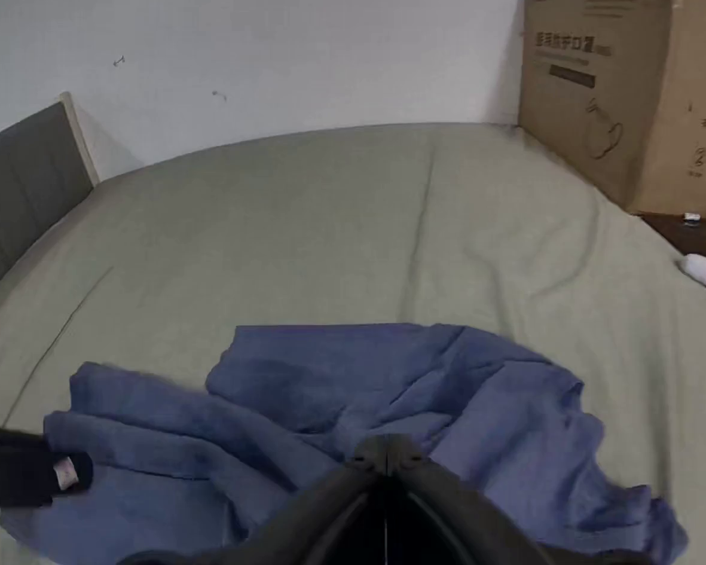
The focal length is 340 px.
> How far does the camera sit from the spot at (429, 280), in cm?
approx. 37cm
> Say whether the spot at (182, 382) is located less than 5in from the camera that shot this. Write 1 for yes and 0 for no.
0
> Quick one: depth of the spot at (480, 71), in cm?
approx. 85cm
